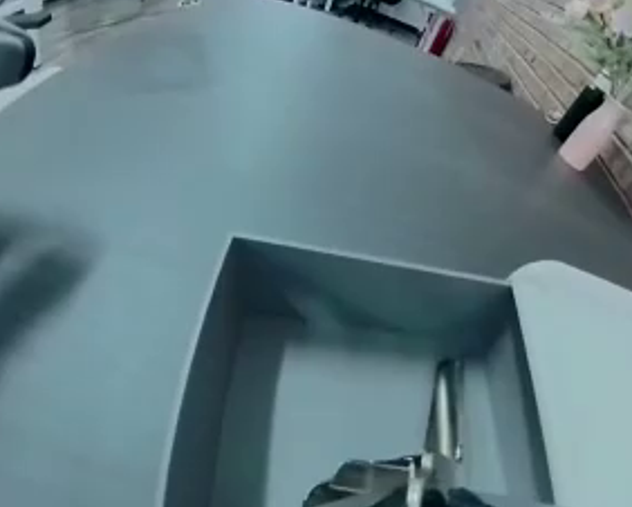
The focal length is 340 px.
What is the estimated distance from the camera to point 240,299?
16.2 cm

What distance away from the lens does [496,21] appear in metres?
1.62

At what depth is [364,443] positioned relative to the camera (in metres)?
0.14

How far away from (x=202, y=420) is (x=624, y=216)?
0.62m

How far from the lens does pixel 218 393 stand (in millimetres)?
133

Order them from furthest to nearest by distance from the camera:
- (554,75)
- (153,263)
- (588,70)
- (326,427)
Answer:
(554,75), (588,70), (153,263), (326,427)

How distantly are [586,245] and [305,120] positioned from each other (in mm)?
335

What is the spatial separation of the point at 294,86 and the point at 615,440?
0.42m

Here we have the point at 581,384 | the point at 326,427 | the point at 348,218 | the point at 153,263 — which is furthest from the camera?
the point at 348,218

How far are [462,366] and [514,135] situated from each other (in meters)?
0.45

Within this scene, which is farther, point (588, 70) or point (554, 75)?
point (554, 75)

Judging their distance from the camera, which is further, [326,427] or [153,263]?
[153,263]

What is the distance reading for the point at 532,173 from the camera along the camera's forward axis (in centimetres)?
39.0

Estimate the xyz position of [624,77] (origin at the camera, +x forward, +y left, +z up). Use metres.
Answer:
(0.352, -0.422, 0.295)

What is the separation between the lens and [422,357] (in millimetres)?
168

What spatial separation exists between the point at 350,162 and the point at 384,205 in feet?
0.18

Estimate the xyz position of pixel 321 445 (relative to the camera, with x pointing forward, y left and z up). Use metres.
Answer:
(0.135, 0.001, -0.083)

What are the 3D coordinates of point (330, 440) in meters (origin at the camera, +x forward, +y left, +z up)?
(0.137, -0.003, -0.082)

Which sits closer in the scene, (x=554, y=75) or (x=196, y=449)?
(x=196, y=449)

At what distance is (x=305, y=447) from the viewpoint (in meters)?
0.13

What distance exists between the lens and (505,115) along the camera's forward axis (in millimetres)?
517

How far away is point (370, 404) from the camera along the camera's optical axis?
14.9 centimetres

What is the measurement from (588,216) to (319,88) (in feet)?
1.24
